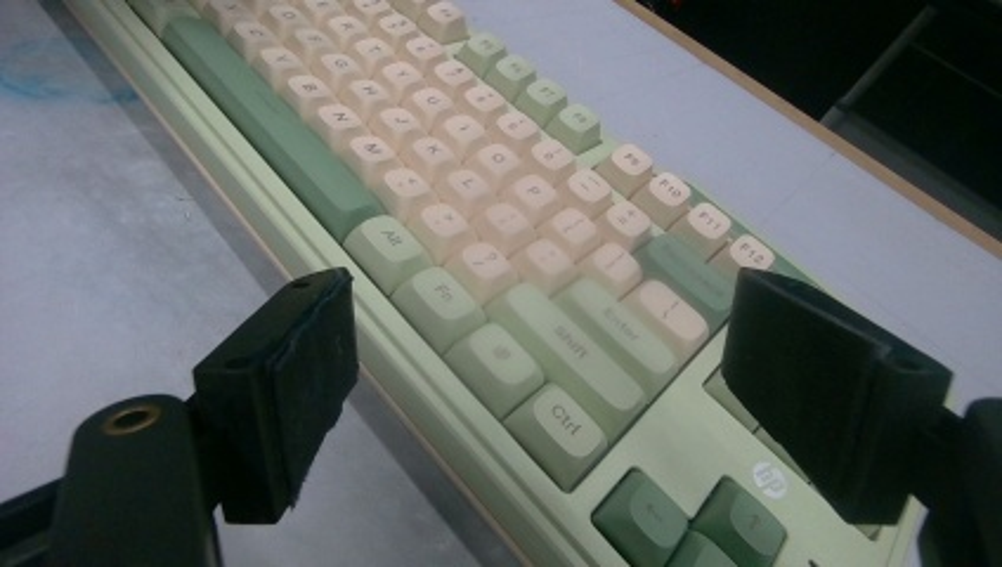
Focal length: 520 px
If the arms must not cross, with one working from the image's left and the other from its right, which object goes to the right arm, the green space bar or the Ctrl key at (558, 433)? the Ctrl key
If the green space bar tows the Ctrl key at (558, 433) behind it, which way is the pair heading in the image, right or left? left
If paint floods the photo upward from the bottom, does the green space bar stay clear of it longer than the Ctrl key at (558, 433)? yes
